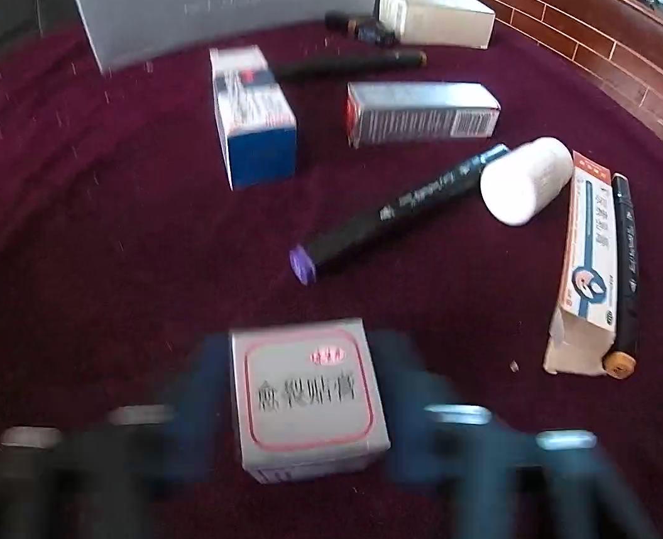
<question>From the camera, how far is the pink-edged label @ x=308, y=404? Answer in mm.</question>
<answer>83 mm</answer>
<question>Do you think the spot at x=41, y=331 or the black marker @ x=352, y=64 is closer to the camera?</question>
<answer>the spot at x=41, y=331</answer>
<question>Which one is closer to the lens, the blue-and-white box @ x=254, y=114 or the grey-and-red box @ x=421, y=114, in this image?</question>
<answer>the blue-and-white box</answer>
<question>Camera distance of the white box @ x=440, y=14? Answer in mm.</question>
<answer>284 mm</answer>
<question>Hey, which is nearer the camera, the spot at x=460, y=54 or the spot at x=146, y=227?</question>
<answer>the spot at x=146, y=227</answer>
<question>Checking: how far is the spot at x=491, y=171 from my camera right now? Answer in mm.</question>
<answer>173 mm</answer>
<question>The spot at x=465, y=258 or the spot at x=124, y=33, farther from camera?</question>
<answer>the spot at x=124, y=33</answer>
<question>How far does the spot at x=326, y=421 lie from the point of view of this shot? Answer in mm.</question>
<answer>81 mm</answer>
